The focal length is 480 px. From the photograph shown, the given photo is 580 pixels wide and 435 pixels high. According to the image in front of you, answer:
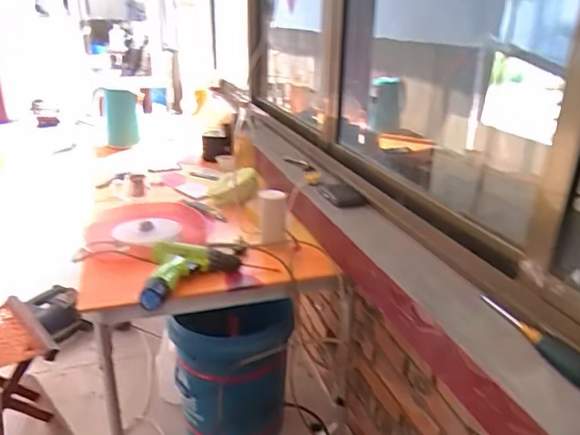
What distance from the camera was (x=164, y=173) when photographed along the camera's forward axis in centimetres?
159.1

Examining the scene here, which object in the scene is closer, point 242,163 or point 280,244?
point 280,244

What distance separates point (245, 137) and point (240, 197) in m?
0.424

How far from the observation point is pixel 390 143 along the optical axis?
1809mm

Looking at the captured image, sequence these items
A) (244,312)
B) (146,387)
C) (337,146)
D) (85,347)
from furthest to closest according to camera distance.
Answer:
(85,347) > (146,387) > (337,146) > (244,312)

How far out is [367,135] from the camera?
1943 mm

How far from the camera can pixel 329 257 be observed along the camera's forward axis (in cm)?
107.0

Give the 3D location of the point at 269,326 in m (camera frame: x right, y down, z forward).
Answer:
(-0.046, 0.243, 1.077)

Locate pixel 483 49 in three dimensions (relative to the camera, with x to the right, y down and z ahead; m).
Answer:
(0.852, -0.740, 2.135)

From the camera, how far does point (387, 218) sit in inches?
39.23

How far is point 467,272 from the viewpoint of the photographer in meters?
0.780

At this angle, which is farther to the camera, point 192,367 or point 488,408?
point 192,367

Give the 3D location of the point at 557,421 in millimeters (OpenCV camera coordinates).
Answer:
(292, 222, 529)

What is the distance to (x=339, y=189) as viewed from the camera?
1.207m

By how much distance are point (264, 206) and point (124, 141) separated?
1.055m

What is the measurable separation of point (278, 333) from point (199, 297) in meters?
0.237

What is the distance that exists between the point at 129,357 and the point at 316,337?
607mm

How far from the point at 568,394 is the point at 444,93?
236.9 centimetres

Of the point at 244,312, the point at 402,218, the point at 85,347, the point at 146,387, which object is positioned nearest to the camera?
the point at 402,218

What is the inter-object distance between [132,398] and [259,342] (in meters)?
0.524

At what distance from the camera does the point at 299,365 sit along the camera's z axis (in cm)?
149.2

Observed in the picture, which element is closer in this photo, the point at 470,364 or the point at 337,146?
the point at 470,364

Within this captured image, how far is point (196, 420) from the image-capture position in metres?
1.183
